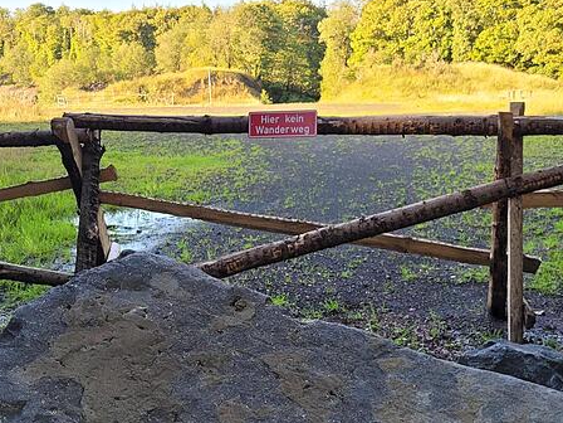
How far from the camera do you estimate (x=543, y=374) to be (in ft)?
8.72

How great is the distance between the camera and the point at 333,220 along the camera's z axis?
836 cm

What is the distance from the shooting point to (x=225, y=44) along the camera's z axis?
32.0 m

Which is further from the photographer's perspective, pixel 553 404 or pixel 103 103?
pixel 103 103

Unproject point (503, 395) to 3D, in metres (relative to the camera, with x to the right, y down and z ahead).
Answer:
(0.71, 0.59, 2.03)

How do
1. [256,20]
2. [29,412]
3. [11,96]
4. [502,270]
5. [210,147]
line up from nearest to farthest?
[29,412] → [502,270] → [210,147] → [11,96] → [256,20]

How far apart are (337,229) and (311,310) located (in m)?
2.16

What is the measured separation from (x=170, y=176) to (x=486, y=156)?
6.69 meters

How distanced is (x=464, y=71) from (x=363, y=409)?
3325 centimetres

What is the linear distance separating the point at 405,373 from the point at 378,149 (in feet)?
46.2

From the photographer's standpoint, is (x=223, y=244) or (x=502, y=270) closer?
(x=502, y=270)

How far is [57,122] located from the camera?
3.35 metres

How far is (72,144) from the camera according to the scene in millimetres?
3467

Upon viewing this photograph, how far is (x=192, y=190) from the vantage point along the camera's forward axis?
10128 millimetres

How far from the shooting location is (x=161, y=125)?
11.5 ft

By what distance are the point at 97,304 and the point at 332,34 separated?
3511cm

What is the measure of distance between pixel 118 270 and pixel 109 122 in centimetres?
139

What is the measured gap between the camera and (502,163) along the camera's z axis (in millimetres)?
3370

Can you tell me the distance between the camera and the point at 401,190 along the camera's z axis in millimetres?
10081

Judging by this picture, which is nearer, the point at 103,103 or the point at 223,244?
the point at 223,244

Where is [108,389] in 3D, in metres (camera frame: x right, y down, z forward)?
(-0.54, 0.56, 1.98)

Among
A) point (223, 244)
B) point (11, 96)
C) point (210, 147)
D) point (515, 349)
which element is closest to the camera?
point (515, 349)

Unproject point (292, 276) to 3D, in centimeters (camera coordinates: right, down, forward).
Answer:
(10, 60, 589)
